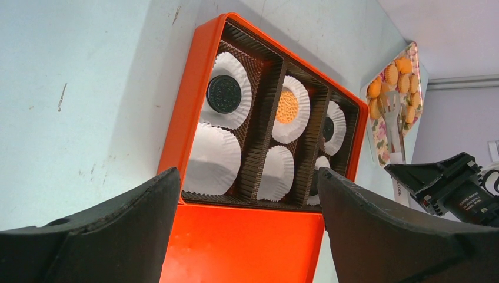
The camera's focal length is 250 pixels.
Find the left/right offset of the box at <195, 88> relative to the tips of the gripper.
5.4 centimeters left, roughly.
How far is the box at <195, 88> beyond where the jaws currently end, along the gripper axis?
12.1 centimeters in the pointing direction.
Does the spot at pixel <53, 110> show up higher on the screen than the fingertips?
Yes.
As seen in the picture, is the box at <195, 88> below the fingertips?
No.
